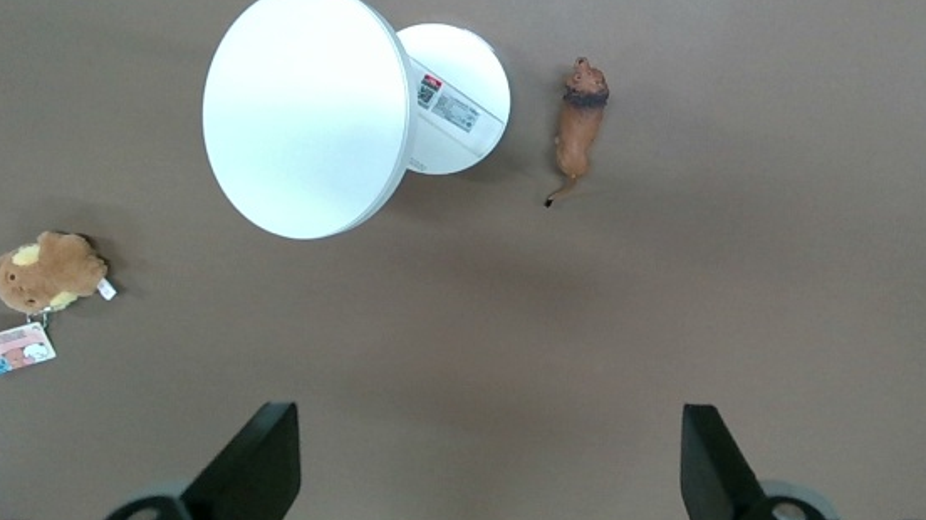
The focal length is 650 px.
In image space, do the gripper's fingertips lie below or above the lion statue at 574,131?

below

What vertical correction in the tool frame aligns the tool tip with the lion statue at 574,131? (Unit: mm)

up 65 millimetres

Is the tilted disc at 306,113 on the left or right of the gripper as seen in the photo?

left

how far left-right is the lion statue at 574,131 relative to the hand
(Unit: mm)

right 40 millimetres

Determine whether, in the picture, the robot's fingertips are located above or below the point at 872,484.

above

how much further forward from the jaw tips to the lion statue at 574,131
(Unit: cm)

33 centimetres

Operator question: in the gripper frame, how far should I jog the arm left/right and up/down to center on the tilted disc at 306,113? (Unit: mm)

left 92 millimetres, then up 78 millimetres

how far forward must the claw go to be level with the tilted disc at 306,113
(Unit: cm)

13 centimetres

